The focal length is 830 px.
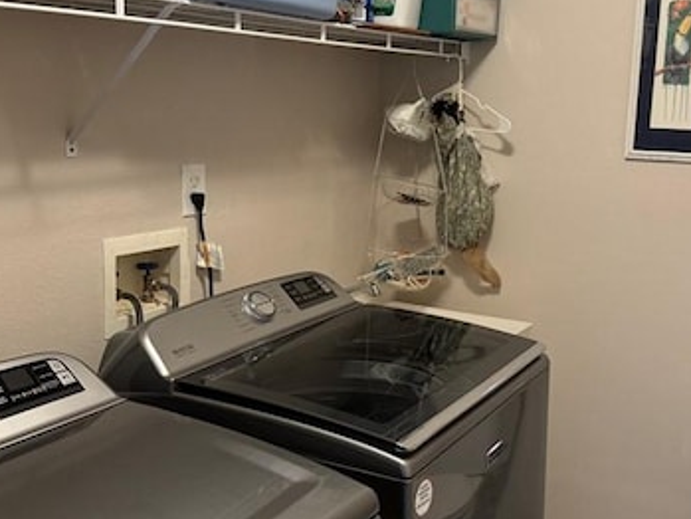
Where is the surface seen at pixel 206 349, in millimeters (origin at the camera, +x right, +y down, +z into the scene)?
(-268, 175, 1665)

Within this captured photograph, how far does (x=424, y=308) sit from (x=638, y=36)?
1.05m

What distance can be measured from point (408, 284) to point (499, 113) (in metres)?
0.58

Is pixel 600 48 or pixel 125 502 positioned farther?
pixel 600 48

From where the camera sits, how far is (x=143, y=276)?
1924mm

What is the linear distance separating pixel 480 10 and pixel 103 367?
1377 millimetres

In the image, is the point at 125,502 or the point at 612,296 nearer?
the point at 125,502

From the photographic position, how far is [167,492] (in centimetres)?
116

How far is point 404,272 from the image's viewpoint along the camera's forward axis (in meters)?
2.46

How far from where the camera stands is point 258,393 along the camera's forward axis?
1.51 meters

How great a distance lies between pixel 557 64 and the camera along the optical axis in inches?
92.6

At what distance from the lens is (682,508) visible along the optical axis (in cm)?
236

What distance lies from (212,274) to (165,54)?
52cm

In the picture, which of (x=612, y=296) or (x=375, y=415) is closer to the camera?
(x=375, y=415)

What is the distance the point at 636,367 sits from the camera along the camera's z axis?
236cm

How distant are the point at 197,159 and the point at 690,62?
4.30 feet

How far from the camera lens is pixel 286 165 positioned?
7.46 ft

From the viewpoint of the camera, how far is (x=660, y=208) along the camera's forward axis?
2255 millimetres

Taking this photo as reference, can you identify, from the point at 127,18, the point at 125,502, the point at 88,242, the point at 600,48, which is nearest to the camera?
the point at 125,502

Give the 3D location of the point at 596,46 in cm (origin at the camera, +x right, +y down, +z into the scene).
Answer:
(71, -60, 228)

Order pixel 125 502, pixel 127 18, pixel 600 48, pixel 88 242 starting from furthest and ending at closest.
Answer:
pixel 600 48
pixel 88 242
pixel 127 18
pixel 125 502

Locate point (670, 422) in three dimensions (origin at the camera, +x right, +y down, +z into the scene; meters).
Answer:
(0.93, 0.47, 2.34)

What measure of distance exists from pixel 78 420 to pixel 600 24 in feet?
5.58
